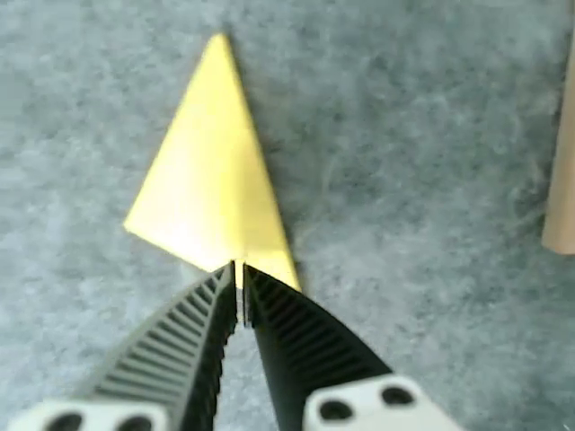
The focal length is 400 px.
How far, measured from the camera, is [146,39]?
0.425 ft

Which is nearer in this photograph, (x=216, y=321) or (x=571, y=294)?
(x=216, y=321)

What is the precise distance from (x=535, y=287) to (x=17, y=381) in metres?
0.21

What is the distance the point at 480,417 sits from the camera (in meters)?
0.17

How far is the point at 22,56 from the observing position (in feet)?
0.44

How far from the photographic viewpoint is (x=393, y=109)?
0.13 meters

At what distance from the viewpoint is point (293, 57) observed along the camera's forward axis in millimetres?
128

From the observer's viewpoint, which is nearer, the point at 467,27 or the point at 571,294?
the point at 467,27

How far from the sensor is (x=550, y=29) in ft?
0.40

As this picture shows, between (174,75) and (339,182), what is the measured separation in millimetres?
65

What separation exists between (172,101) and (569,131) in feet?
0.42

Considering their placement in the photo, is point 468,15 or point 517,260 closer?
point 468,15

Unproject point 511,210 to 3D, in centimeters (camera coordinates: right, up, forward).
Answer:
(7.7, 0.3, 14.0)

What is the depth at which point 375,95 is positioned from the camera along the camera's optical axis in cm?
13.0

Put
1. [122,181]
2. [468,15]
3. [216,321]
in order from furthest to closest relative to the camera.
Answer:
[122,181] → [468,15] → [216,321]

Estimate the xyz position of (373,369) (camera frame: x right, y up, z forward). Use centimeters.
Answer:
(1.8, -3.1, 8.3)

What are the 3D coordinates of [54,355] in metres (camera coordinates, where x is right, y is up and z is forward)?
(-0.096, -0.057, 0.169)

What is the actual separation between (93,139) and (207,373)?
94 millimetres

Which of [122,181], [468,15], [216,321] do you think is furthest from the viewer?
[122,181]

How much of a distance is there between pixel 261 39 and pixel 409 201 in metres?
0.07

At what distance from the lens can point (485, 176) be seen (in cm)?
13.7

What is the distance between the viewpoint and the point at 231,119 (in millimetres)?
135

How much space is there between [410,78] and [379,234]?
53 millimetres
